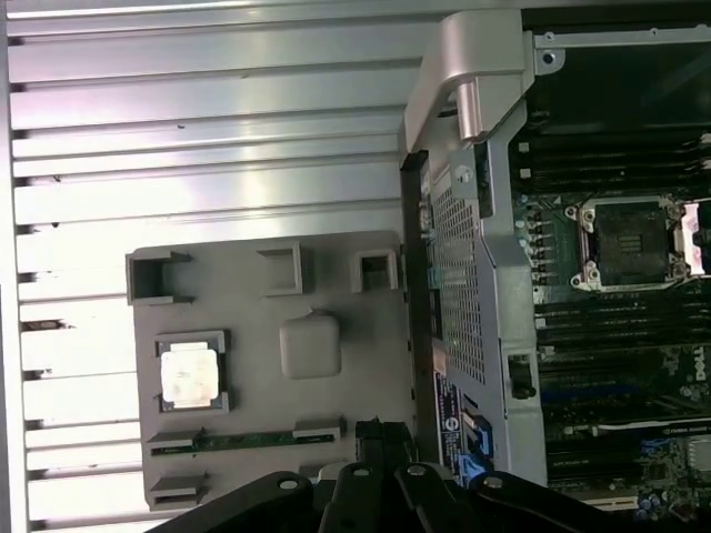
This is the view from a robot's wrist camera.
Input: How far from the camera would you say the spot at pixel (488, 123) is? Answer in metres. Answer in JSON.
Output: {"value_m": 0.202}
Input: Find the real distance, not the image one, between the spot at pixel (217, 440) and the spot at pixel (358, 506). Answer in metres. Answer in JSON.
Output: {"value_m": 0.286}
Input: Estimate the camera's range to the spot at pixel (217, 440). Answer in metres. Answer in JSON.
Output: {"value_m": 0.343}
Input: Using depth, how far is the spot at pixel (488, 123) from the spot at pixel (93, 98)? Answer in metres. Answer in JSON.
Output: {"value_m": 0.332}
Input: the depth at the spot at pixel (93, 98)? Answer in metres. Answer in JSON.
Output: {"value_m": 0.363}
